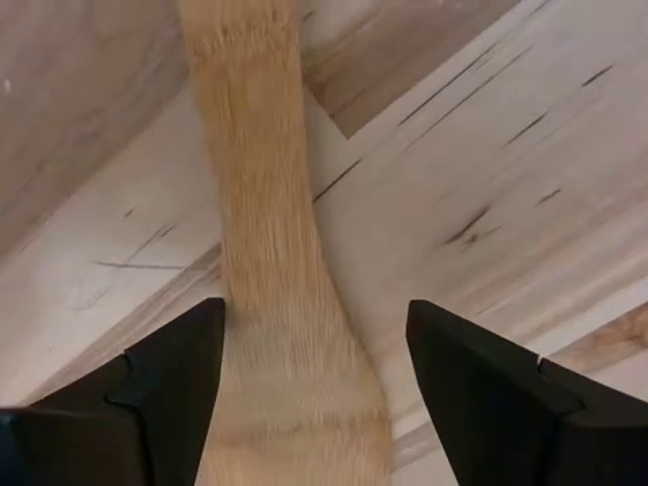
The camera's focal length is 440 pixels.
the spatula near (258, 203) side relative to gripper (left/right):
left
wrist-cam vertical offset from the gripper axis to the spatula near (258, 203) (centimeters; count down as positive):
-2.9
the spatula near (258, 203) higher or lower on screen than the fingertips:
higher
